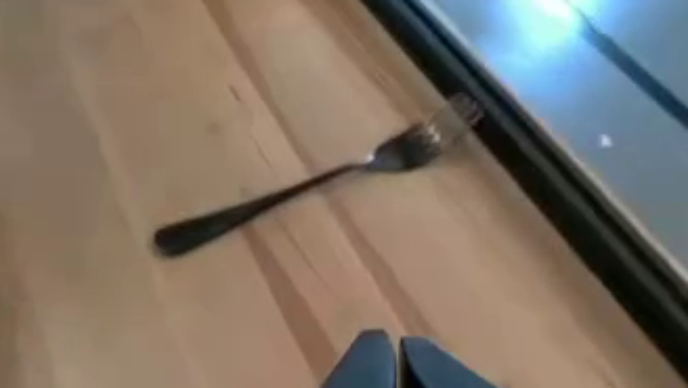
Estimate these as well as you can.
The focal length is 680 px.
Determine whether point (57, 99) is located at a distance greater than 20cm from the camera.
a. No b. Yes
=> b
Guess how far point (678, 156) is from the lens.
a. 171.3cm b. 99.4cm
=> a
How far apart are point (191, 376) and point (57, 99) in real space, point to point?
a. 18.0cm b. 9.7cm
=> a
How far away does point (672, 275) sit from the point where this was shot?
a. 12.6cm b. 29.3cm c. 19.2cm d. 8.3cm
=> b
Measure point (542, 45) to point (672, 275), straight line.
a. 122.6cm b. 269.2cm c. 82.7cm d. 181.7cm
=> d
Depth of point (210, 164) from the viewer?
a. 33.5cm b. 66.9cm c. 16.8cm
=> a
